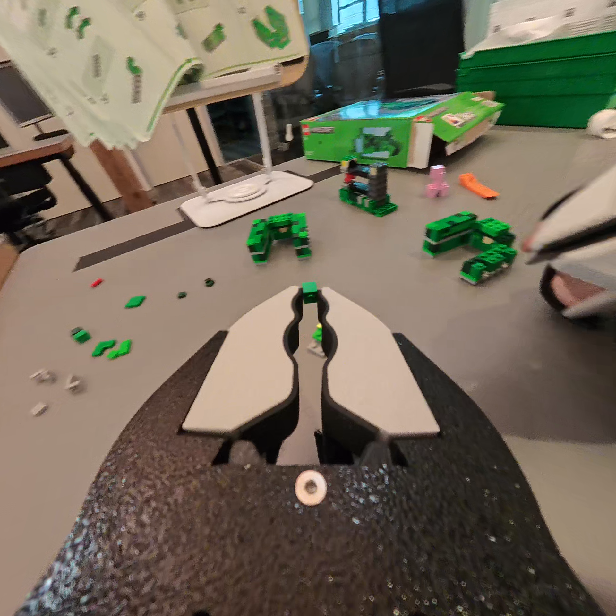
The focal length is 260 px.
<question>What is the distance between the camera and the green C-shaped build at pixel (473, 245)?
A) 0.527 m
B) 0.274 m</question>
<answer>B</answer>
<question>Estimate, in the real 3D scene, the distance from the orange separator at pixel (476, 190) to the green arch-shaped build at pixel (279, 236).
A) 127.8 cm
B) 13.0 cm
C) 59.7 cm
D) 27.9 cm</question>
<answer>D</answer>
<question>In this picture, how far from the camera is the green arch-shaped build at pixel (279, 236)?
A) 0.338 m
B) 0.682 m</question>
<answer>A</answer>
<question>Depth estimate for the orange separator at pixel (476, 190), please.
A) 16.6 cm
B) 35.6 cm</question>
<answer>B</answer>
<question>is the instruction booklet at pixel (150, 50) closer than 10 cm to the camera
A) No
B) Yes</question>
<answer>A</answer>
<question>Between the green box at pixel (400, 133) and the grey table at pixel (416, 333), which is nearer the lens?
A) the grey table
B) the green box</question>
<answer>A</answer>
